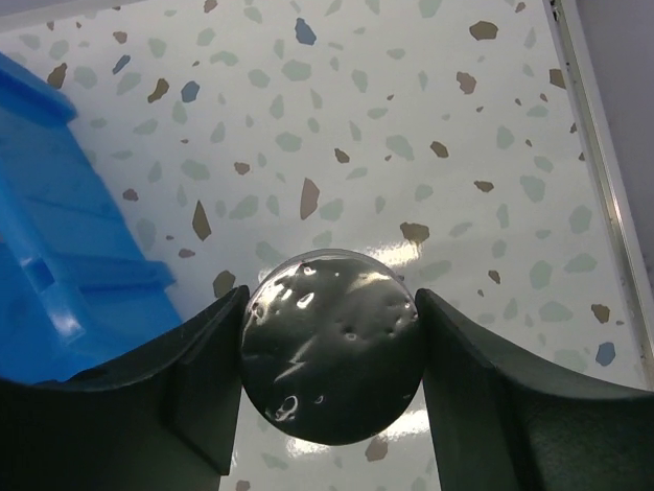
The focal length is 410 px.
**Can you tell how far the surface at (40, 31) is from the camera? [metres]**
0.296

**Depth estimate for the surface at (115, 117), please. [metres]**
0.288

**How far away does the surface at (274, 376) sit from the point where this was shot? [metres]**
0.110

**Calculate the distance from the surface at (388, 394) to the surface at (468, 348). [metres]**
0.032

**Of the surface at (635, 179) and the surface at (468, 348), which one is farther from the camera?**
surface at (635, 179)

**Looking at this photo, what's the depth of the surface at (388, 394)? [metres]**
0.111

